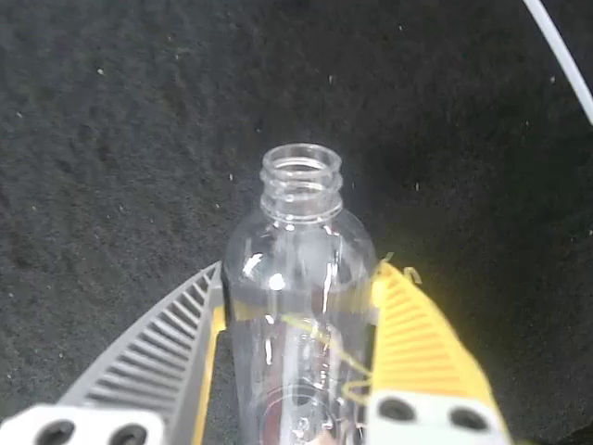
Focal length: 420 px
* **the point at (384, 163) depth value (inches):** 6
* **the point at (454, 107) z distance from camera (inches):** 6
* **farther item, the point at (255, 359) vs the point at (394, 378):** point at (255, 359)
